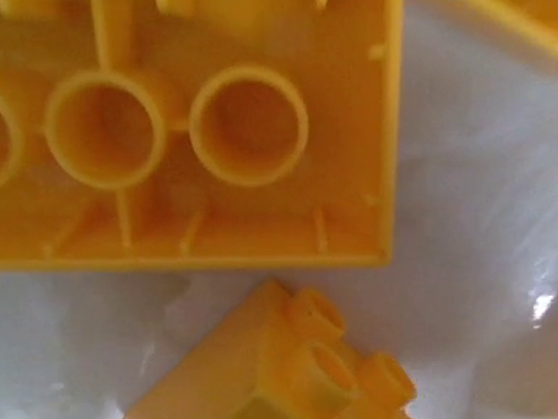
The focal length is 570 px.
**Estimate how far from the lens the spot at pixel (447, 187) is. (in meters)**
about 0.086 meters

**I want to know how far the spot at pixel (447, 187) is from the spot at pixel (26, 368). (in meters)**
about 0.077 meters

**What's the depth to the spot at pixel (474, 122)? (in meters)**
about 0.083 meters

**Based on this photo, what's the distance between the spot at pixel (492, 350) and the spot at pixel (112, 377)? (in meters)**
about 0.066 meters

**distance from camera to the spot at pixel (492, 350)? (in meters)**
about 0.094 meters

